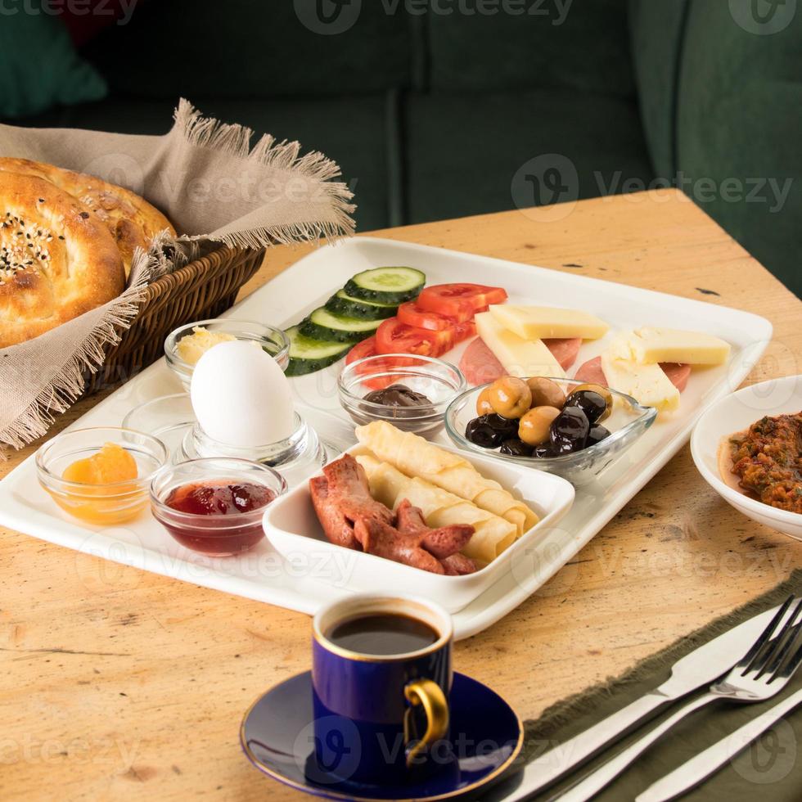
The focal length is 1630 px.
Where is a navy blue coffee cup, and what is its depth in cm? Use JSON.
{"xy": [380, 696], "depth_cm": 61.5}
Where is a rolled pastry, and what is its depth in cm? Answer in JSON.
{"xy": [443, 471], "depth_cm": 78.9}
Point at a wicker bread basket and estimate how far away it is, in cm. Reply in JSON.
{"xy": [176, 309], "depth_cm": 94.6}
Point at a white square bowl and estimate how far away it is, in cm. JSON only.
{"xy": [396, 575], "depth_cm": 72.5}
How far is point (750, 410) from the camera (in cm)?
86.0
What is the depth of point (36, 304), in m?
0.900
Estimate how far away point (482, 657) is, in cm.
72.3
